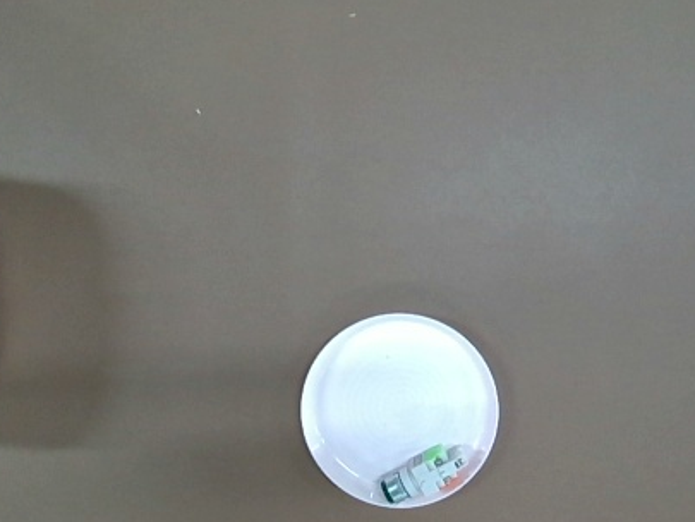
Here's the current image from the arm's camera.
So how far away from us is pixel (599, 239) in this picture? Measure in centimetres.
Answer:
Around 60.0 cm.
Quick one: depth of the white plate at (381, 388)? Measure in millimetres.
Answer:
Around 622 mm.
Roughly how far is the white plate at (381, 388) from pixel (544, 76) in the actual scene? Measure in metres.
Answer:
Around 0.325 m.
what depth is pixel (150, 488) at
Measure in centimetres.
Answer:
Around 65.2 cm.
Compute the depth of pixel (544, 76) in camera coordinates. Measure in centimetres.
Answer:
Around 60.7 cm.
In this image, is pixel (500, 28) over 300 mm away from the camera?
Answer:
Yes.
